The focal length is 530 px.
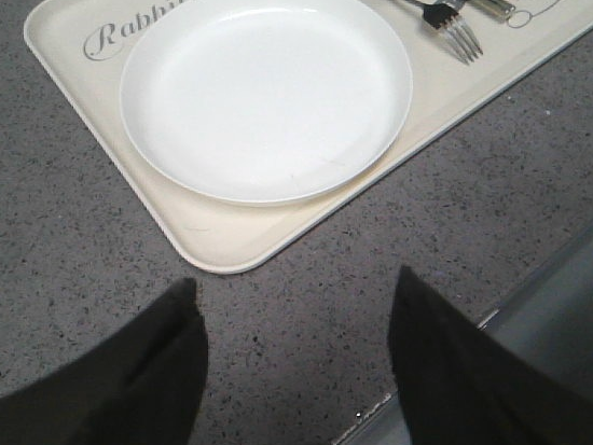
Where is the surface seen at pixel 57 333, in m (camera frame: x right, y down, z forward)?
(-0.124, 0.057, 0.281)

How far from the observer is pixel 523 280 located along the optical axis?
28.4cm

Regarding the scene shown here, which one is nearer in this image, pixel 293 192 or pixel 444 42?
pixel 293 192

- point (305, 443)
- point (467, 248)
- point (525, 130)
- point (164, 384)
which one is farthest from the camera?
point (525, 130)

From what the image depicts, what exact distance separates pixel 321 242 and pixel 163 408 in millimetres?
211

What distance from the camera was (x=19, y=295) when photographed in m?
0.292

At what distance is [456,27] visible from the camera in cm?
35.6

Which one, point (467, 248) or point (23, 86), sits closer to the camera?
point (467, 248)

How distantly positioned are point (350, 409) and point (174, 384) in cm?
17.9

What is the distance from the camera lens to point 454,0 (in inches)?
15.06

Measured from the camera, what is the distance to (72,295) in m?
0.290

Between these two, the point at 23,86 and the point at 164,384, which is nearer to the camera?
the point at 164,384

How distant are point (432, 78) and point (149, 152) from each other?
0.626 feet

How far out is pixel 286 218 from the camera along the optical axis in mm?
304

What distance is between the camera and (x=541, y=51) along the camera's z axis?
35.7cm

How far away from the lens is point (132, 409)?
79 mm

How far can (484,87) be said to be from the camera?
34.5 cm

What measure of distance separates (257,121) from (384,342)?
0.157 metres

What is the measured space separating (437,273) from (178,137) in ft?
0.578

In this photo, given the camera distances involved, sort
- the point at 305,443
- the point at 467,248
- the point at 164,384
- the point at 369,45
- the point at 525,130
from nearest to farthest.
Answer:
the point at 164,384
the point at 305,443
the point at 467,248
the point at 525,130
the point at 369,45

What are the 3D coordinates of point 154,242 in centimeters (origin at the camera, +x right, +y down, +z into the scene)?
(-8.0, 1.1, 30.2)

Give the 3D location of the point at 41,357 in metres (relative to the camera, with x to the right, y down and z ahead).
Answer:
(-0.129, 0.068, 0.276)

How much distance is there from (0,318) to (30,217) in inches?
2.38
